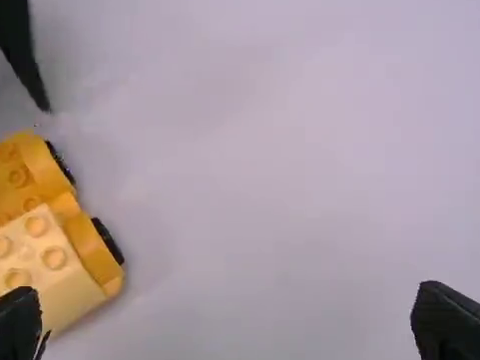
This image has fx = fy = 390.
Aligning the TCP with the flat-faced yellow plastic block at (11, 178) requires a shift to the left.
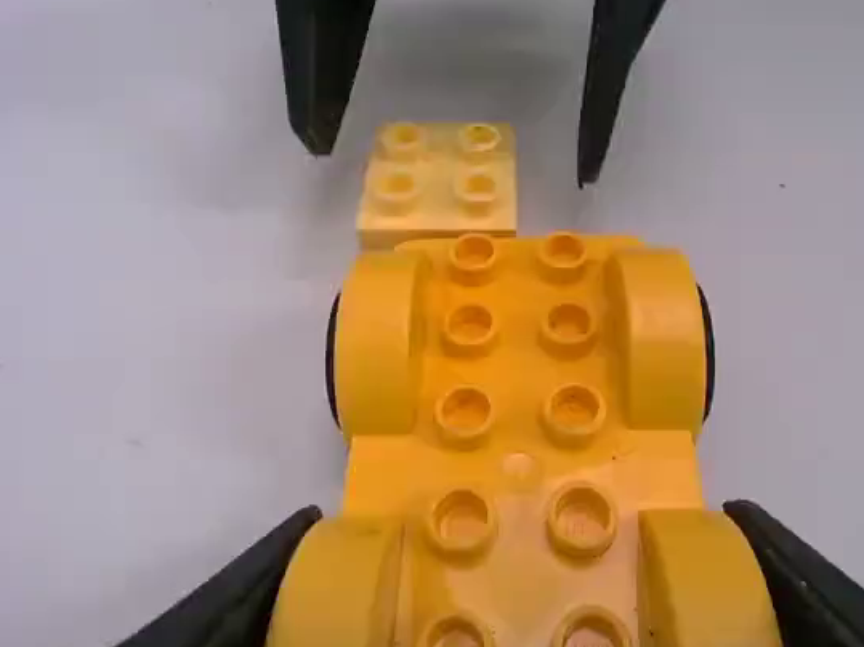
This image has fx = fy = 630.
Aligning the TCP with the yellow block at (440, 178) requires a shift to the left.
